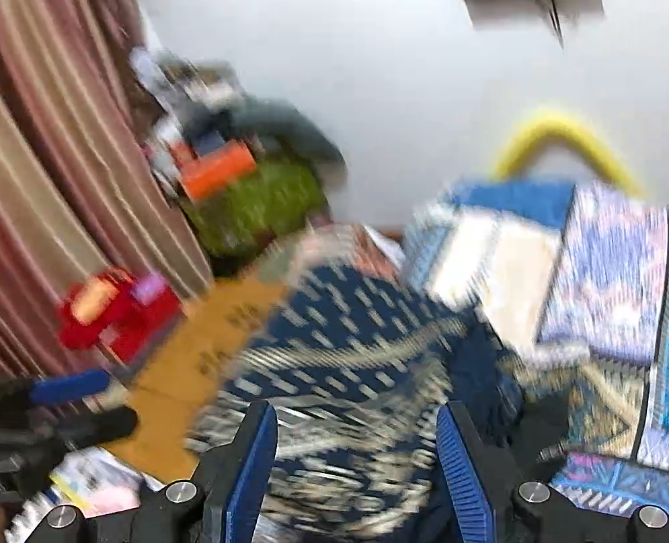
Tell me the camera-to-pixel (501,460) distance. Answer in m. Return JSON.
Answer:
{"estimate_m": 0.08}
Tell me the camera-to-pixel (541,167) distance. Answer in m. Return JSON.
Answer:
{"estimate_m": 1.33}
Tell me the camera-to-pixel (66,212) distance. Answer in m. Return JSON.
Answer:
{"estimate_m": 1.43}
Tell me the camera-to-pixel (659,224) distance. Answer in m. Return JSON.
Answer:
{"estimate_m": 0.43}
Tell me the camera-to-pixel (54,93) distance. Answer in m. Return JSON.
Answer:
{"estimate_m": 1.34}
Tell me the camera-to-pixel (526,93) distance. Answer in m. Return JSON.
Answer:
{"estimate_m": 1.19}
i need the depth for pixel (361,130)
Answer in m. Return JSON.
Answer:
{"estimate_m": 1.65}
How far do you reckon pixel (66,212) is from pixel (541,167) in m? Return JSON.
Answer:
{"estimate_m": 1.82}
